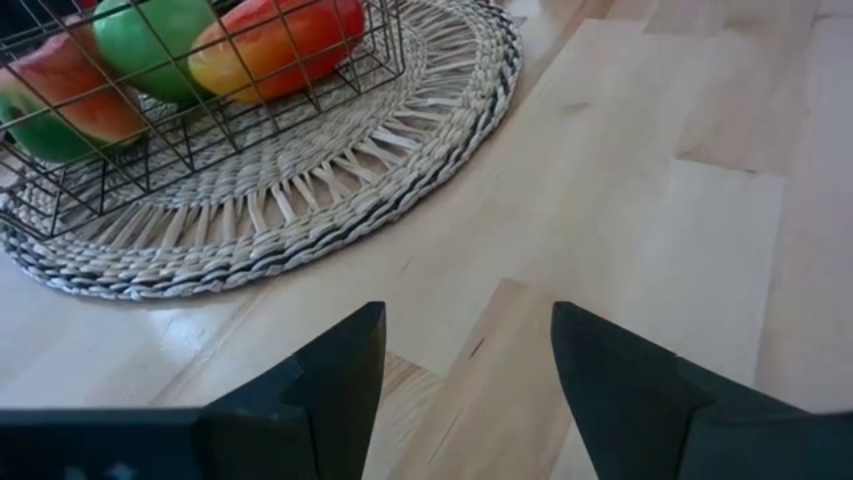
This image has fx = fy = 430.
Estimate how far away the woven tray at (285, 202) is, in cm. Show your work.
Actual size ≈ 27.7 cm
Edge pixels: (76, 294), (519, 42)
Size in the image = √((519 - 76)² + (294 - 42)²) = 510 px
Depth = focal length × actual size / size in the image = 430 × 27.7 / 510 = 23.4 cm
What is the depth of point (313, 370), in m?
0.069
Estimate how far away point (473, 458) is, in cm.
12.6
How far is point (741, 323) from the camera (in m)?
0.138
